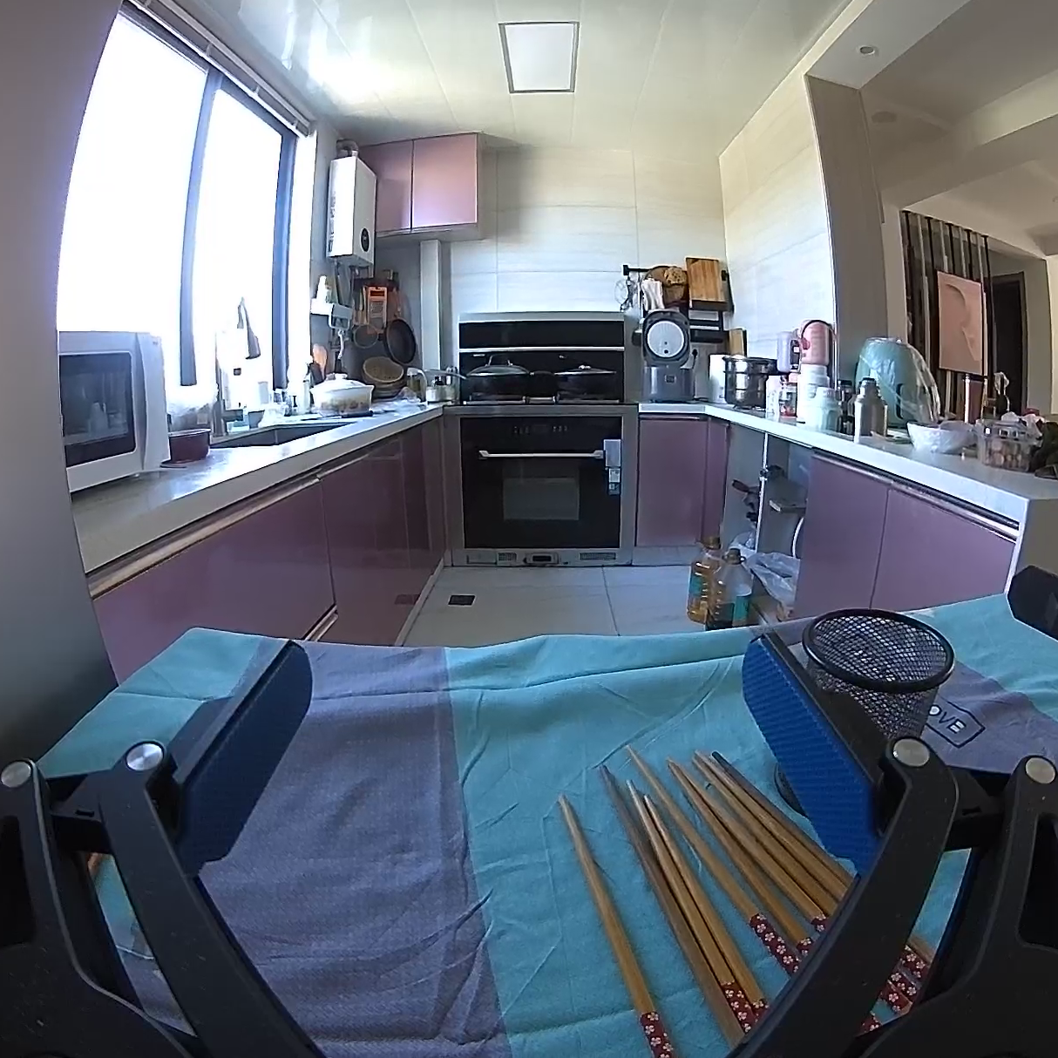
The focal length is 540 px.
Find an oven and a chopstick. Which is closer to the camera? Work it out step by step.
Oven: pixel (545, 479), depth ~ 256.9 cm
Chopstick: pixel (681, 932), depth ~ 15.9 cm
Compare the depths: 15.9 < 256.9
Closer: chopstick
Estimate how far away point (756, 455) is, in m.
1.914
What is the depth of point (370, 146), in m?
2.476
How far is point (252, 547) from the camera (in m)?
0.798
